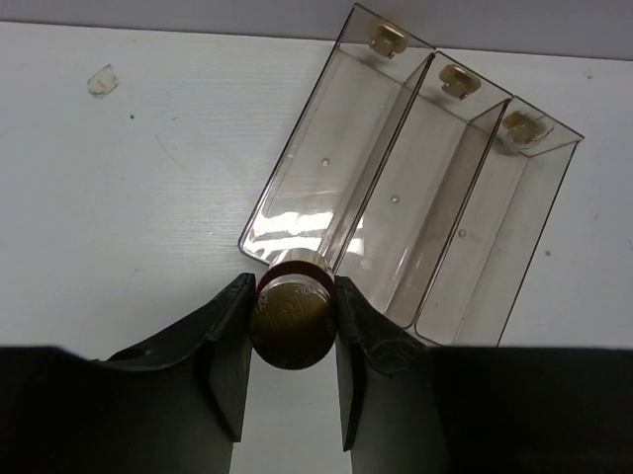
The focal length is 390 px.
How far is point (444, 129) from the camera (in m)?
0.395
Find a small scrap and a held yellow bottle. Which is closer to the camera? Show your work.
Small scrap: pixel (101, 79), depth ≈ 34.6 cm
Held yellow bottle: pixel (291, 321), depth ≈ 12.1 cm
Comparison: 12.1 < 34.6
Answer: held yellow bottle
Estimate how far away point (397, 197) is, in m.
0.384
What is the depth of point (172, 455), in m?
0.069
